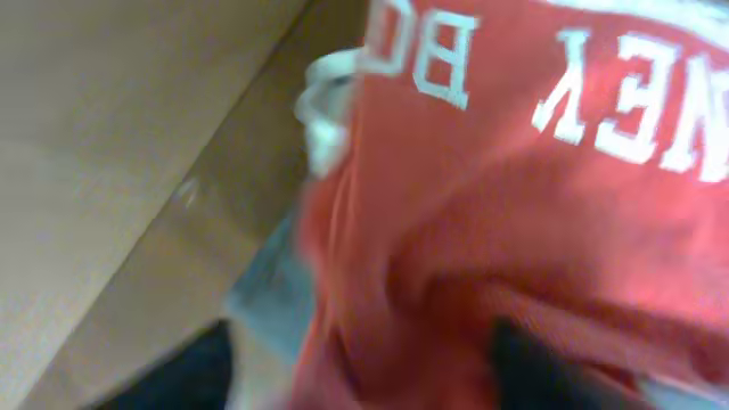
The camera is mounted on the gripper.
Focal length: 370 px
Report the depth value at point (532, 351). Reply in plain English.
Along the camera's viewing axis, point (532, 351) is 7.6 centimeters out.
What's the length of the vector from point (169, 222) to point (244, 253)? Reply in plain English.
The real-world distance between point (169, 222) and point (244, 253) is approximately 8.6 centimeters.
How far do you reckon point (532, 351) is from point (180, 303)? Reply in plain English.
The vector from point (532, 351) to point (180, 303) has a length of 32.9 centimeters.
Checking: how far is point (174, 73) from my camera right now? Reply in plain English.
The camera is separated from point (174, 73) by 33.2 centimeters.
